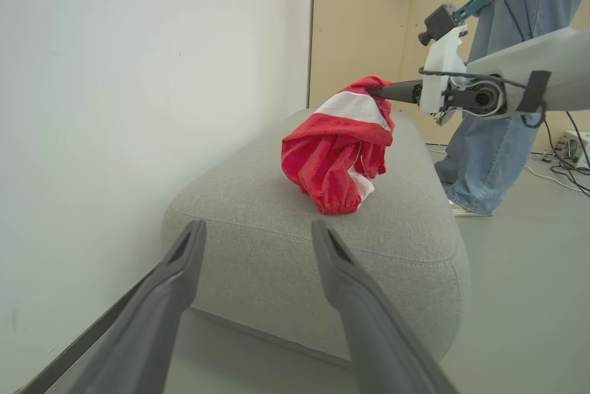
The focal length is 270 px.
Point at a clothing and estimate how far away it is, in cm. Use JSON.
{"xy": [333, 148], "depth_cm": 43.3}
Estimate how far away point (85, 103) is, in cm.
54.7
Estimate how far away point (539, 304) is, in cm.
72.2
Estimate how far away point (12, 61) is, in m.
0.422
